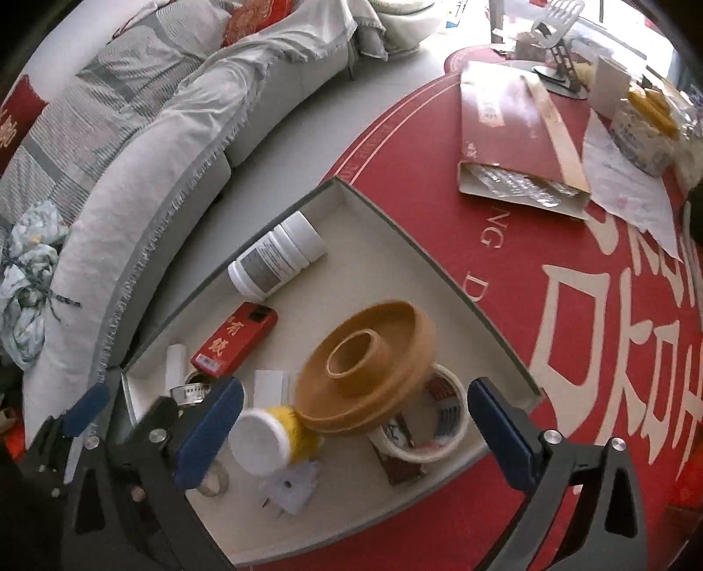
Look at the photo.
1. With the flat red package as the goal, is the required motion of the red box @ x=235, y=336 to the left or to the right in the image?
Right.
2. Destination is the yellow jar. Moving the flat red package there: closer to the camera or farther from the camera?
Closer.
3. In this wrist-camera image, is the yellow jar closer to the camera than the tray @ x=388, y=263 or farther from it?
Closer.
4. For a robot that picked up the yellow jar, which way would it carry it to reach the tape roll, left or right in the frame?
Right.
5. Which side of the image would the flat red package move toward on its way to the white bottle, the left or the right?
Left.
